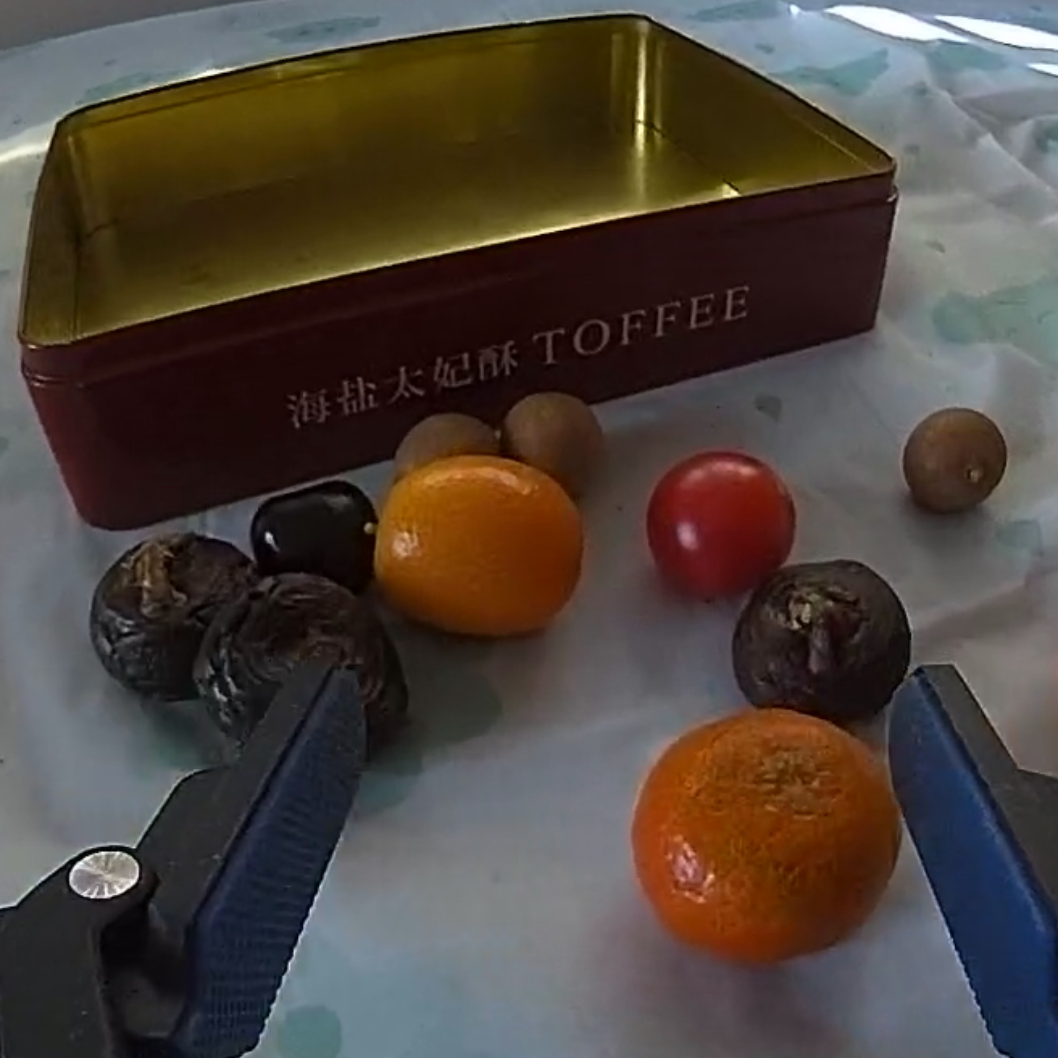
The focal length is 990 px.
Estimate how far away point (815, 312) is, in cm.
27.6
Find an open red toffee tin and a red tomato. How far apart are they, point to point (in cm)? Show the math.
Open red toffee tin: at (170, 439), depth: about 20.8 cm
Red tomato: at (721, 523), depth: about 19.2 cm
Difference across the image: about 12.3 cm
Depth difference = 20.8 - 19.2 = 1.6 cm
Distance = sqrt(difference across the image^2 + depth difference^2) = sqrt(12.3^2 + 1.6^2) = 12.4 cm
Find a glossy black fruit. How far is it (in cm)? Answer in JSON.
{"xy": [315, 536], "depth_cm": 19.0}
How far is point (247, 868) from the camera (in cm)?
7.7
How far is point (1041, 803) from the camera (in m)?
0.08
